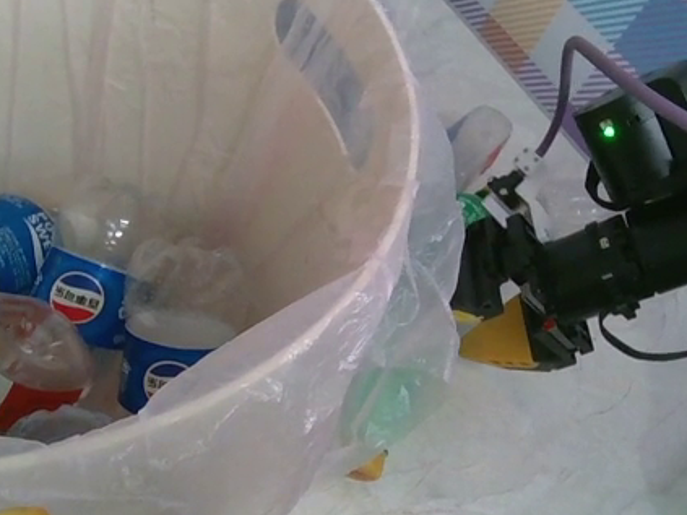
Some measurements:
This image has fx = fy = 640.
Prompt: Report the depth value at the point at x=525, y=104. A rough figure will do. Write numbers in words.
Response: seventy-seven centimetres

Prompt: What depth does the camera see the point at x=239, y=366 at? A rough figure will do. Write numbers in words.
Response: fourteen centimetres

Prompt: How much further from the camera does the point at x=403, y=38 appear to be than the point at x=221, y=189? A rough figure will do. Write numbers in words.
Response: forty-one centimetres

Prompt: am i right that the point at x=181, y=73 is further from camera than the point at x=203, y=514
Reply YES or NO.
Response: YES

Prompt: So how far away from us is the point at x=653, y=137 in this picture? A rough figure will do. Write numbers in words.
Response: thirty-four centimetres

